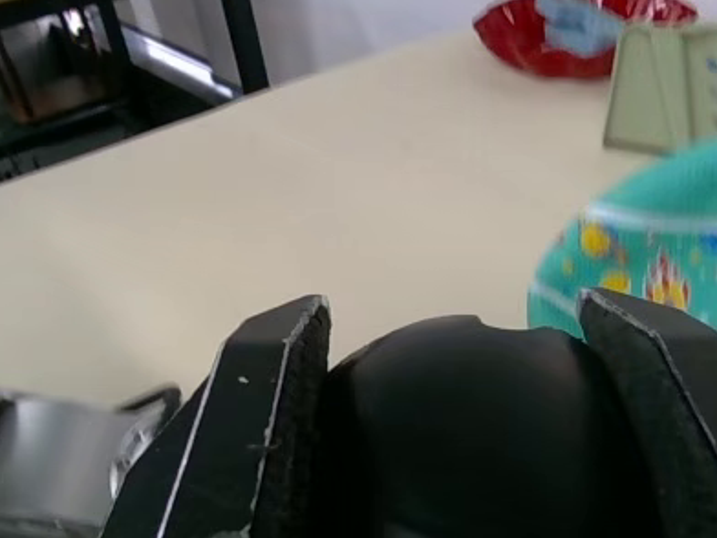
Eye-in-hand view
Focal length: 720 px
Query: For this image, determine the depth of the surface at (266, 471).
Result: approximately 2.4 in
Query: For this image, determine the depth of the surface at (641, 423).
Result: approximately 2.9 in
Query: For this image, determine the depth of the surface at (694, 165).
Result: approximately 10.1 in
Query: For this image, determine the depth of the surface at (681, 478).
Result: approximately 2.5 in
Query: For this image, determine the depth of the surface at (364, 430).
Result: approximately 3.0 in
